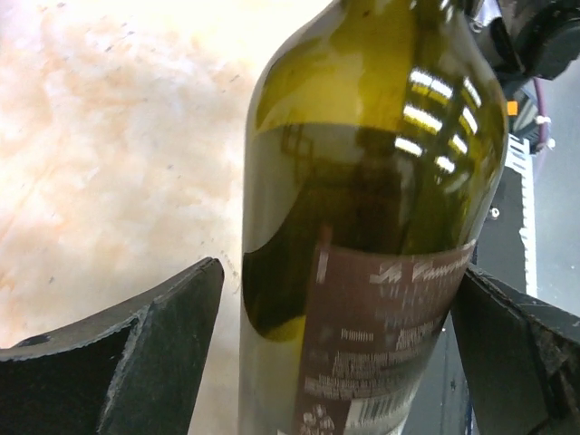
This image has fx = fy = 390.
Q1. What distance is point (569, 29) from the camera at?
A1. 24.2 centimeters.

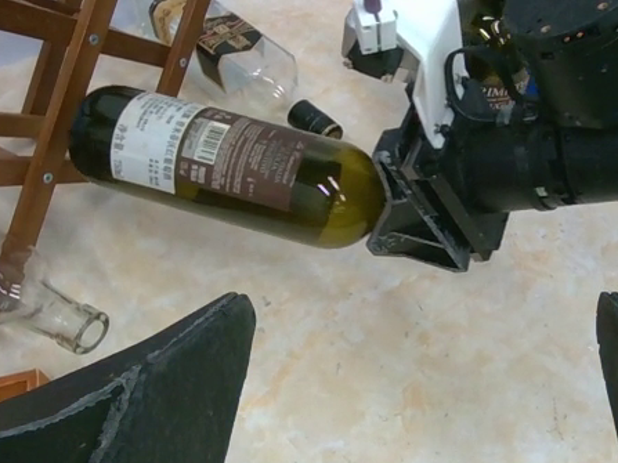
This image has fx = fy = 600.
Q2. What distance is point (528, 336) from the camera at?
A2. 46.9 centimeters.

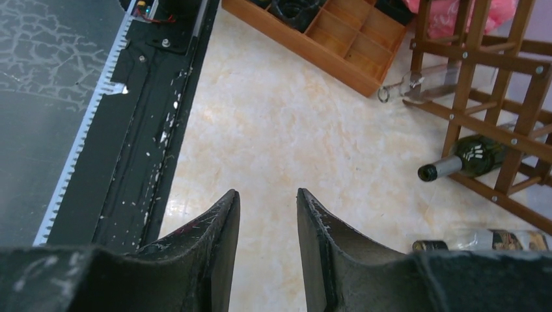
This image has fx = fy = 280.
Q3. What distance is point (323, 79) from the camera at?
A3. 55.9 centimeters.

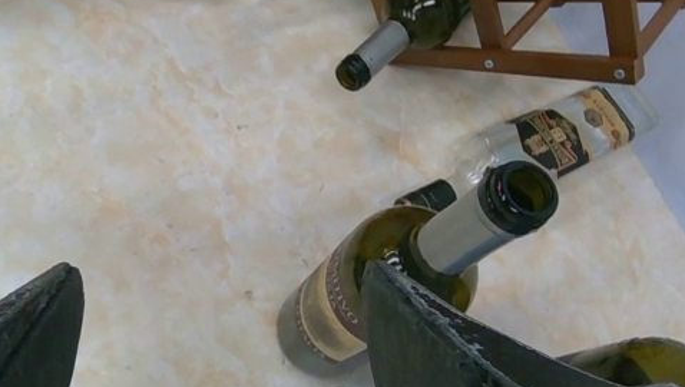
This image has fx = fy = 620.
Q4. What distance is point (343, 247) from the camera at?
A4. 36.0 centimeters.

